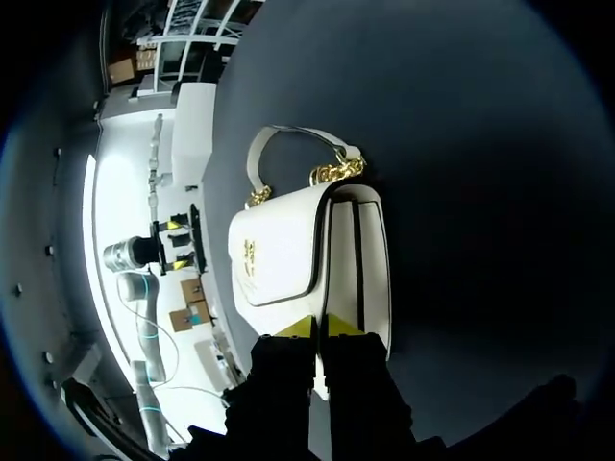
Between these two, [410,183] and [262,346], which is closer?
[262,346]

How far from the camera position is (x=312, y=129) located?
16.5 cm

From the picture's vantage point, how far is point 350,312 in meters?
0.12

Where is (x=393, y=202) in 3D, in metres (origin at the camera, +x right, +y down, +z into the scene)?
(0.047, -0.022, 0.119)

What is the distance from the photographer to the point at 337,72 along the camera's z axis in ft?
0.43

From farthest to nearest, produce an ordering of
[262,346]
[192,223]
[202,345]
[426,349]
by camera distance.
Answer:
1. [202,345]
2. [192,223]
3. [426,349]
4. [262,346]

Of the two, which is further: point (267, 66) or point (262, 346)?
point (267, 66)

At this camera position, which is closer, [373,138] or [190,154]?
[373,138]

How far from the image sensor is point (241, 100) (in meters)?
0.32

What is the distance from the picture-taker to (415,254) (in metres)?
0.11

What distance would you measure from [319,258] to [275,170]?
158mm

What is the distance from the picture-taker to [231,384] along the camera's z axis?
2.60 metres

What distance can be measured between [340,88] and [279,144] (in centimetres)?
10.7

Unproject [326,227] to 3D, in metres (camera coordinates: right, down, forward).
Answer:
(0.005, -0.006, 0.115)

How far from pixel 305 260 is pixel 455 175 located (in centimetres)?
9.8

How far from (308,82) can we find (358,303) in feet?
0.68

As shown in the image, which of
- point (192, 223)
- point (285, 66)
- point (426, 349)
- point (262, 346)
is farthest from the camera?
point (192, 223)

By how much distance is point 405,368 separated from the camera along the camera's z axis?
12.1 cm

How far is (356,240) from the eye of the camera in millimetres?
129

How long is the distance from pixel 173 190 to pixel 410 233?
3372mm

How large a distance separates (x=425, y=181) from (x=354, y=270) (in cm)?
7.0

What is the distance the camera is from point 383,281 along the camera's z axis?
0.12 m

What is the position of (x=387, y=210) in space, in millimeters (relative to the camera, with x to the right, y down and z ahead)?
(44, -17, 124)
